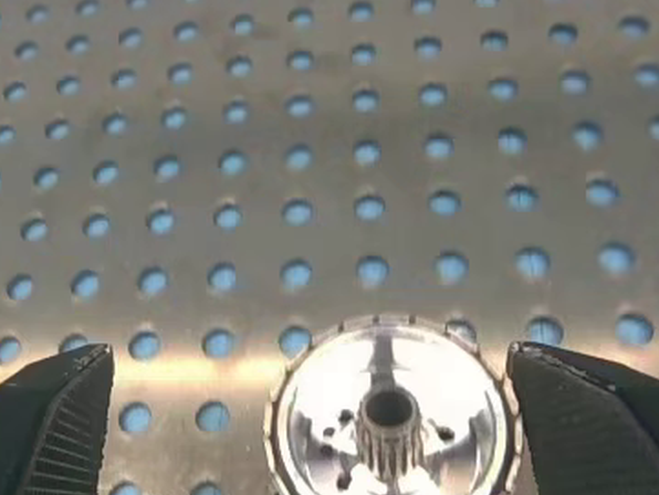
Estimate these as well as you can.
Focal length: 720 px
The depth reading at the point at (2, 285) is 17 cm.
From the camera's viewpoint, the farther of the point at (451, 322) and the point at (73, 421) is the point at (451, 322).
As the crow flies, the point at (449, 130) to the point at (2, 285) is 12 cm.
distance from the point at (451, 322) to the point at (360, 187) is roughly 4 cm
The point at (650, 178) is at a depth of 17 cm.
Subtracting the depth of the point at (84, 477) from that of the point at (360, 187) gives 9 cm.
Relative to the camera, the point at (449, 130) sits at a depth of 18 cm.
